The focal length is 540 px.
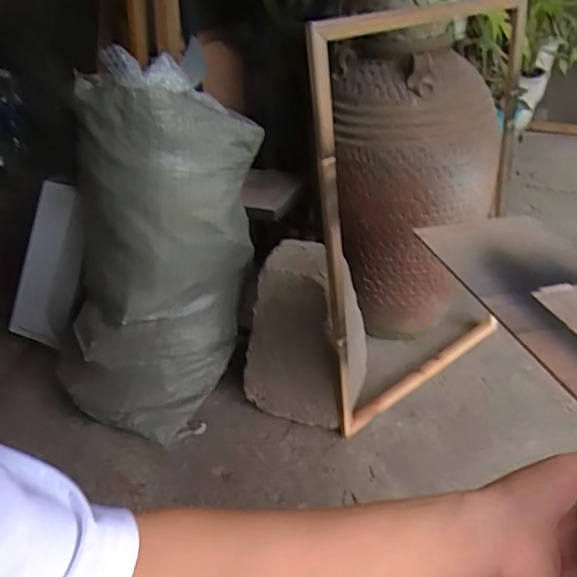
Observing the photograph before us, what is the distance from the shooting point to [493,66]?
125.5cm

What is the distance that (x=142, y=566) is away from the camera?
13.00 inches

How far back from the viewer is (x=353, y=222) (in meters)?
1.02

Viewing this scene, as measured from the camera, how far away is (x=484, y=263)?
79.8 cm

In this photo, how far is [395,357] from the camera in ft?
4.13

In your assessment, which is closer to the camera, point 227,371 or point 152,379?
point 152,379

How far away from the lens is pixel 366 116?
0.91 m

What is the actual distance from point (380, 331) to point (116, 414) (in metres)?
0.59

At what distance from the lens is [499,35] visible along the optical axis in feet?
3.85

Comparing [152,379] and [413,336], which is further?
[413,336]

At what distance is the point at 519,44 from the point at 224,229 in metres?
0.62

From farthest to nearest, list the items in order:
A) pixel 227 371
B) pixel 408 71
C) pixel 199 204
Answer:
pixel 227 371, pixel 408 71, pixel 199 204

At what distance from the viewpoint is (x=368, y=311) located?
118.4 centimetres

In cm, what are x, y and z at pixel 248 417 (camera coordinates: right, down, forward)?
(-7.7, 25.1, 105.6)

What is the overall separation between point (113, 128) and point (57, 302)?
476 mm

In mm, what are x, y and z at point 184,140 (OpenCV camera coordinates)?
(-160, -228, 833)

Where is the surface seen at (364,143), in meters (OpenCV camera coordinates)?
(0.134, -0.258, 0.962)

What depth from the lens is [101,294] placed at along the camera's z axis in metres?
1.00

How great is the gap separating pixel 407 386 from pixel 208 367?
394mm

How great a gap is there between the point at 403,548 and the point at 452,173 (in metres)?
0.76

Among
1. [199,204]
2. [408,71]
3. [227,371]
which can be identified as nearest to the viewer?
[199,204]

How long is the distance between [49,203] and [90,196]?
0.19 metres

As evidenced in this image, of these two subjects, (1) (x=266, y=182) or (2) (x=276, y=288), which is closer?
(2) (x=276, y=288)
